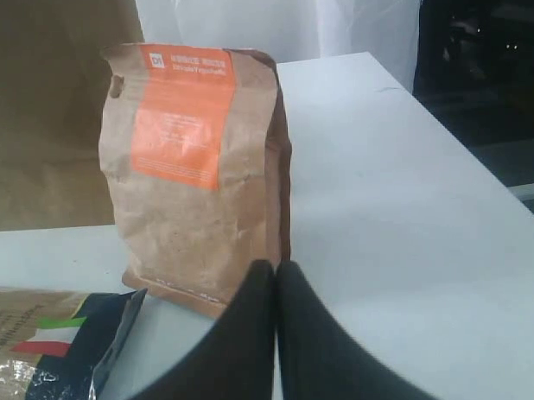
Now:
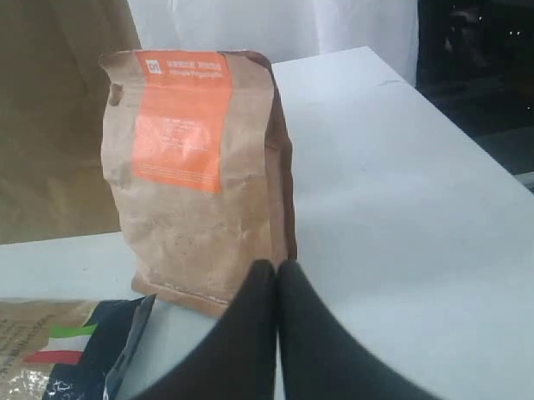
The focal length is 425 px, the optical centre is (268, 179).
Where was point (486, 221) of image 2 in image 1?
[479, 232]
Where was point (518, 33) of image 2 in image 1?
[515, 47]
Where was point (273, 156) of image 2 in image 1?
[272, 157]
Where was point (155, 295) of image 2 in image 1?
[146, 289]
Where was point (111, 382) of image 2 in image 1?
[99, 375]
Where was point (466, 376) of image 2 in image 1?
[453, 384]
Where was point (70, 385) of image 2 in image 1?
[56, 377]
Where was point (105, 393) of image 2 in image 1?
[92, 387]
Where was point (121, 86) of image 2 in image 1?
[122, 79]
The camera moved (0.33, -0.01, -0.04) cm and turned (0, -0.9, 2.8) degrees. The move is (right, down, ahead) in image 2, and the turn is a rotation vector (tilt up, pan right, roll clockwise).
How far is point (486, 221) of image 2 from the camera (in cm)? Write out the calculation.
Match in image 1: (479, 232)
Lens distortion: small
Corrected for the turn = (479, 232) rotated by (0, 0.9, -2.8) degrees = (490, 222)
Parallax in x = 490 - 486 = 4 px, too small to triangulate
Estimated depth ≈ 35.9 cm
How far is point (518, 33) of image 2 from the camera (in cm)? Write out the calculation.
Match in image 1: (515, 47)
Lens distortion: small
Corrected for the turn = (515, 47) rotated by (0, 0.9, -2.8) degrees = (517, 34)
Parallax in x = 517 - 518 = -1 px, too small to triangulate
Estimated depth ≈ 207.7 cm
